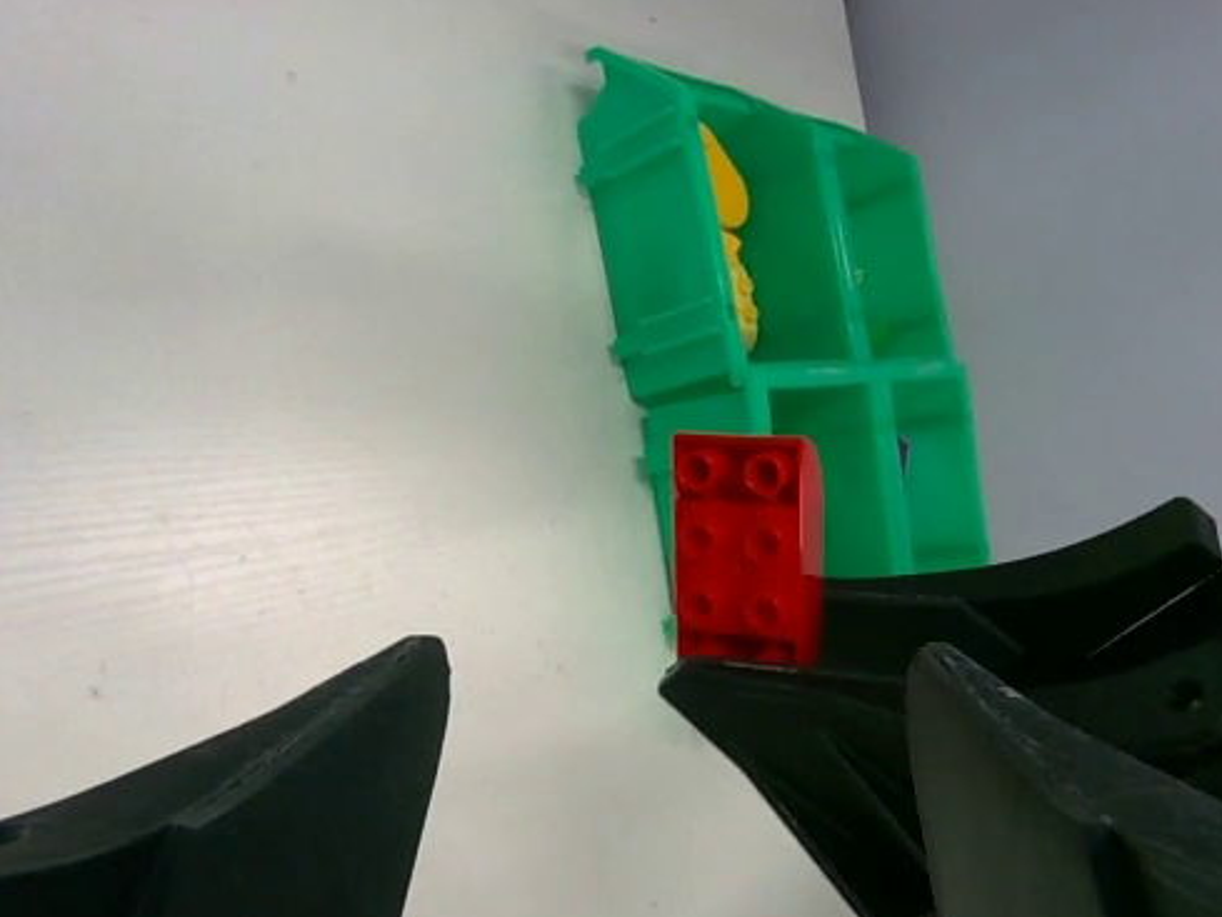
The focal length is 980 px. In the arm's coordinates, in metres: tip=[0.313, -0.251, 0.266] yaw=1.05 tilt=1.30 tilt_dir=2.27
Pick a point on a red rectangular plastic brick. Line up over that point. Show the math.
Red rectangular plastic brick: pixel (748, 503)
Spot straight below the gripper: (74, 721)
Offset right in the image ~ 0.054 m
Offset up in the image ~ 0.043 m
Image right, in the arm's axes = (cos(yaw), sin(yaw)) = (cos(1.05), sin(1.05)) = (0.498, 0.867)
Image up, in the arm's axes = (-sin(yaw), cos(yaw)) = (-0.867, 0.498)
Move = offset right * image right + offset up * image up = 0.054 * (0.498, 0.867) + 0.043 * (-0.867, 0.498) = (-0.010, 0.068) m
New position = tip + move = (0.313, -0.251) + (-0.010, 0.068) = (0.303, -0.183) m
Length of the move = sqrt((-0.010)**2 + 0.068**2) = 0.069 m
Lined up before moving (within 0.02 m)? 0.069 >= 0.02, so no
